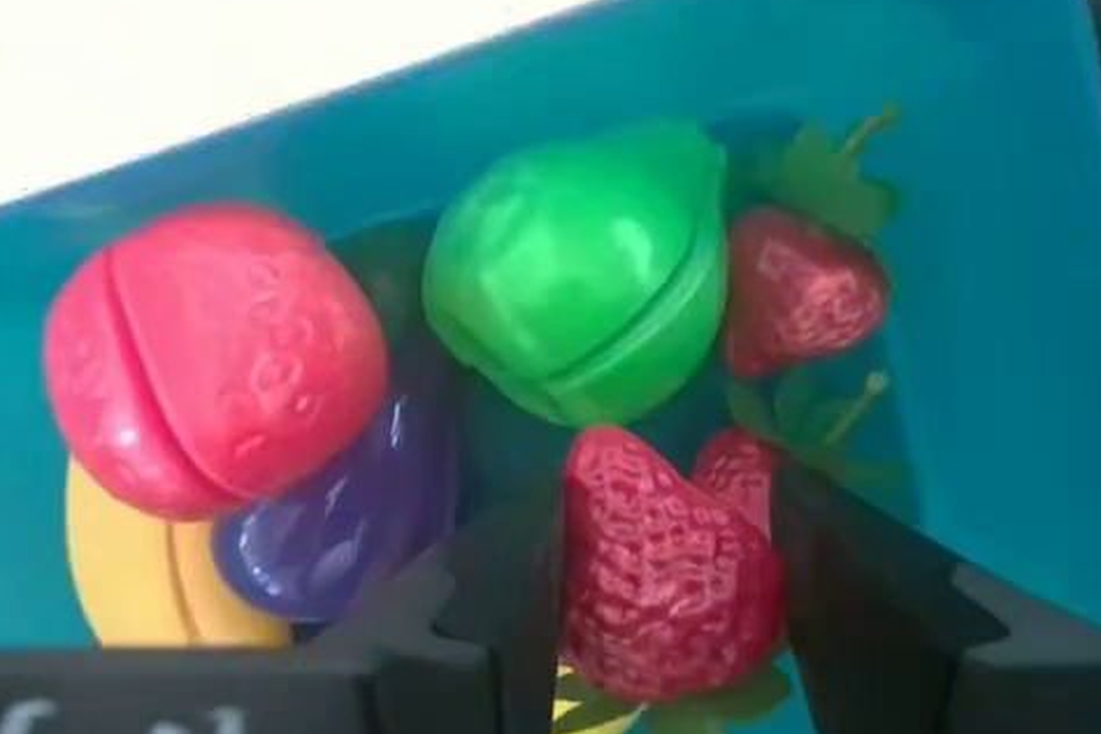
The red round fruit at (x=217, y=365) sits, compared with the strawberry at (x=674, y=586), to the left in the photo.
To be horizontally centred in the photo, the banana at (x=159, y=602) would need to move right.
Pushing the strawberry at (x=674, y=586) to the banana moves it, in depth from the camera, farther
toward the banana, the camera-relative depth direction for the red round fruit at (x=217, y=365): farther
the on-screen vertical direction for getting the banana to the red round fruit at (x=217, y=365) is up
